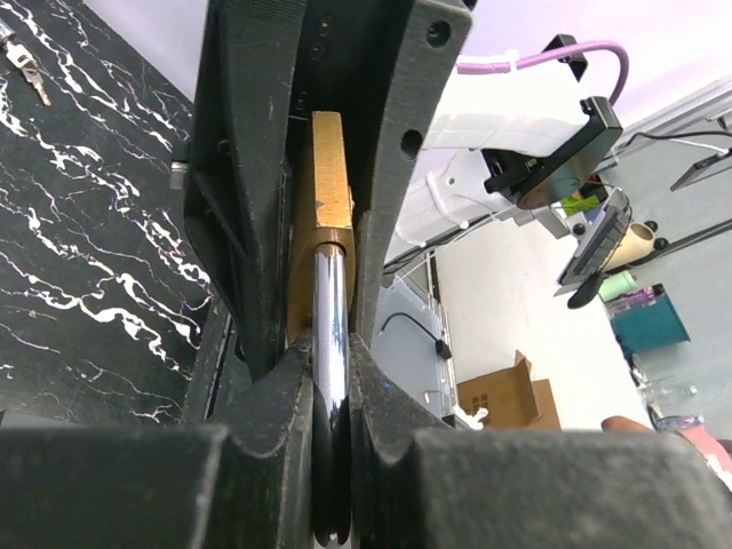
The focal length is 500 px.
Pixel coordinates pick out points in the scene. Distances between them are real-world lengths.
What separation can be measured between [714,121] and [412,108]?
779 mm

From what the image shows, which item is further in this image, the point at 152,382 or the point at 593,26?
the point at 593,26

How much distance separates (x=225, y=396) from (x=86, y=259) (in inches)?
7.94

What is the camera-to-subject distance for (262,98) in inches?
5.27

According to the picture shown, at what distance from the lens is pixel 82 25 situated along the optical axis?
580 mm

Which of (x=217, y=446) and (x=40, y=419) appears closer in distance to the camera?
(x=217, y=446)

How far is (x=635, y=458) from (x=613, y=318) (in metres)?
2.83

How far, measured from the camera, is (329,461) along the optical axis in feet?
0.31

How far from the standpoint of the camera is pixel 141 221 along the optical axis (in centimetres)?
53.4

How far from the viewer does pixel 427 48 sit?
0.482 feet

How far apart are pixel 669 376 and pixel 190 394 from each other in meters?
2.51

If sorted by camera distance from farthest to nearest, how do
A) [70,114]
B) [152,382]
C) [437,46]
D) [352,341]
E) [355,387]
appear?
[70,114]
[152,382]
[437,46]
[352,341]
[355,387]

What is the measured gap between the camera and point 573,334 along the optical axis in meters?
2.55

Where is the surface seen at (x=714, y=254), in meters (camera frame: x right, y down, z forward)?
(1.774, -0.102, 2.601)

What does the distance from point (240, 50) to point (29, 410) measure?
0.36 m

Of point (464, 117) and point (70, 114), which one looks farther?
point (70, 114)

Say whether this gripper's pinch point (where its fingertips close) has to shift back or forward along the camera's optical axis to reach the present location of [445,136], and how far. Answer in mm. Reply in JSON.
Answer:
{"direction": "forward", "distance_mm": 201}

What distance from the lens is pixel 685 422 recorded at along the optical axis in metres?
2.20

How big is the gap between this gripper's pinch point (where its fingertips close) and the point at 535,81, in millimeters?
296

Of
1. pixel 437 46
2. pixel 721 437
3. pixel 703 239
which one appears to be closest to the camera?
pixel 437 46

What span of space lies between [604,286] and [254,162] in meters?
2.92

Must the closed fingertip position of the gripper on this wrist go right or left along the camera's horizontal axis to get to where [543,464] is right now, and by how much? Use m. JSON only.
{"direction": "right", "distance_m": 0.022}

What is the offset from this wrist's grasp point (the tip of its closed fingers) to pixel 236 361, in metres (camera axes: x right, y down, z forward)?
(-0.141, 0.082, 0.418)

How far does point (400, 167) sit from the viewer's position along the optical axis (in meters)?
0.16

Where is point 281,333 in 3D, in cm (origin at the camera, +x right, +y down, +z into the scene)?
(-2.5, 1.7, 14.4)

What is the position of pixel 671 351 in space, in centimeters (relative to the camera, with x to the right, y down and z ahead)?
(147.1, 37.2, 244.4)

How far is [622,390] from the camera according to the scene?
2316mm
